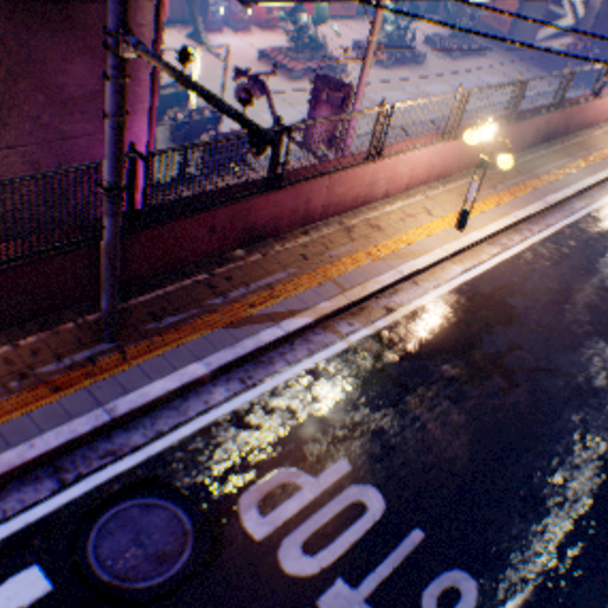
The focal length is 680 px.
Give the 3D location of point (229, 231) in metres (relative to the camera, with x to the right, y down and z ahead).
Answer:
(-1.11, -1.20, 11.32)

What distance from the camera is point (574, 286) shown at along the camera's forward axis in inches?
520

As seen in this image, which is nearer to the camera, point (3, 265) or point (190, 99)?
point (3, 265)

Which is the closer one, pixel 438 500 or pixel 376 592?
pixel 376 592

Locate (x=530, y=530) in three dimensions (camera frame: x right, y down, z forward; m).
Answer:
(2.94, 2.90, 8.61)

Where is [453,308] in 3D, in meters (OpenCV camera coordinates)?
(2.72, 0.06, 11.96)

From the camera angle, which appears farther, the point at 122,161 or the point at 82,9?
the point at 82,9

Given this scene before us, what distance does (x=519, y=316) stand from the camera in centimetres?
1210

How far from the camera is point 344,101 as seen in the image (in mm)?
15308

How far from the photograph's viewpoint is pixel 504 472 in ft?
30.4

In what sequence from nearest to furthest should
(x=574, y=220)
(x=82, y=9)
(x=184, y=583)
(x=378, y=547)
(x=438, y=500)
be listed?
(x=184, y=583) < (x=378, y=547) < (x=438, y=500) < (x=82, y=9) < (x=574, y=220)

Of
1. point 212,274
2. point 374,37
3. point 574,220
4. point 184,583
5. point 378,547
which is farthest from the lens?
point 574,220

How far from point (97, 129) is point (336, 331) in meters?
4.66

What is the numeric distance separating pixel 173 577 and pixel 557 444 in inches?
219

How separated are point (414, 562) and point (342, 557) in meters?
0.86

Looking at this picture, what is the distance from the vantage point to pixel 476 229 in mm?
13850

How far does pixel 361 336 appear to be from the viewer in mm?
10981

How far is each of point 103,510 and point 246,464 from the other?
165 centimetres

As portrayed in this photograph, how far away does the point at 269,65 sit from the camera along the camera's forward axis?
34.8 meters

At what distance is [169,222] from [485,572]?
6390mm

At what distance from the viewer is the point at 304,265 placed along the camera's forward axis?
1181cm

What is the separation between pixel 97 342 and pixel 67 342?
0.35m

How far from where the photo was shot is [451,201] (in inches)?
574
